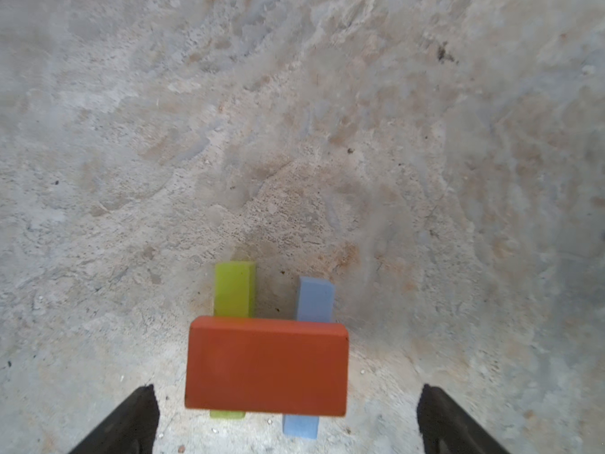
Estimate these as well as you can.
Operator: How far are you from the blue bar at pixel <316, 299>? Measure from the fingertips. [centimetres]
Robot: 4.4 centimeters.
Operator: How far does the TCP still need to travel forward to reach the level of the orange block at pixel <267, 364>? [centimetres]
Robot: 1.7 centimeters.
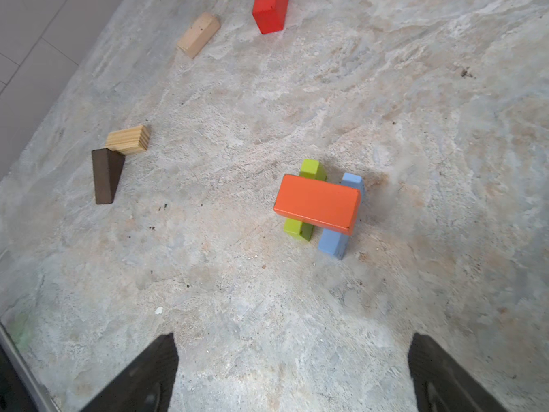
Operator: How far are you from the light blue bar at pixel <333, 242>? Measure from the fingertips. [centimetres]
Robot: 11.2 centimeters.
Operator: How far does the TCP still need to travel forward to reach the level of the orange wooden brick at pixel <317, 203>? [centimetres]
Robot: 11.2 centimeters.
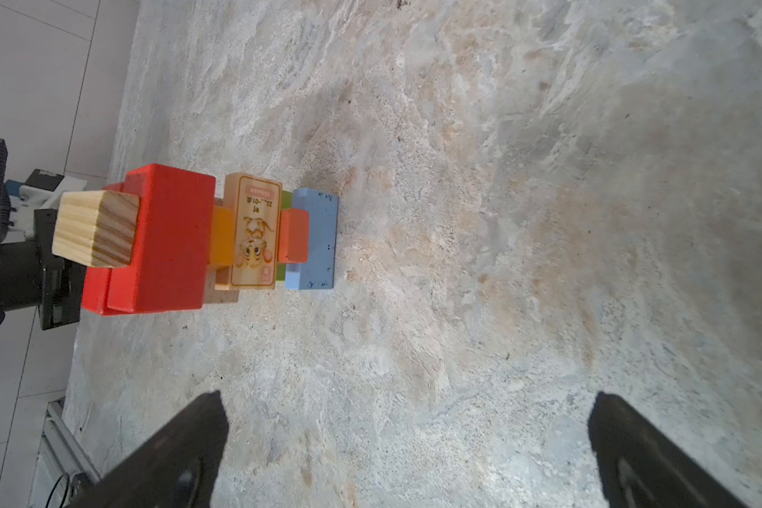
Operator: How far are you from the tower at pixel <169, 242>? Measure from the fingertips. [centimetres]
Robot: 13.1 centimeters.
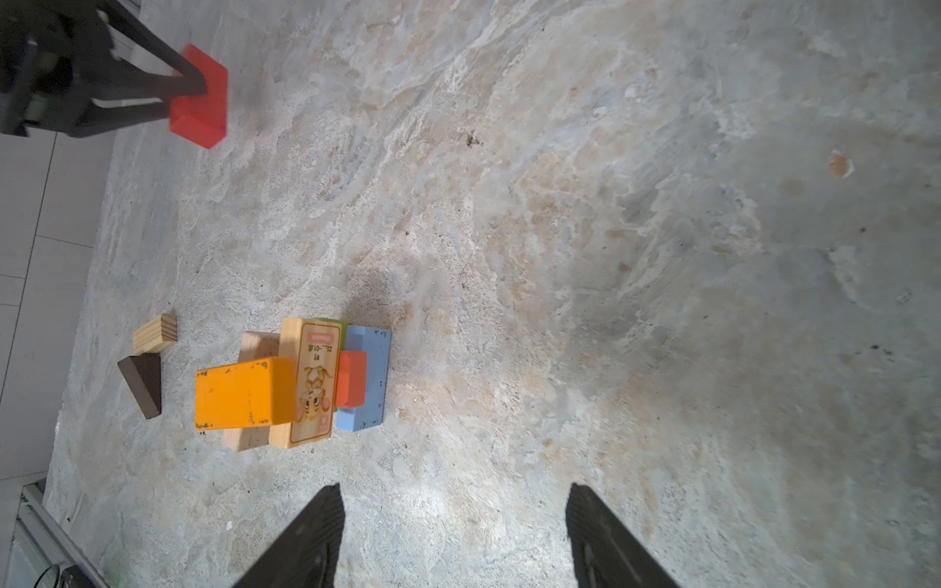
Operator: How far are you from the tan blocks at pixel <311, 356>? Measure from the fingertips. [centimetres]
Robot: 10.9 centimeters.
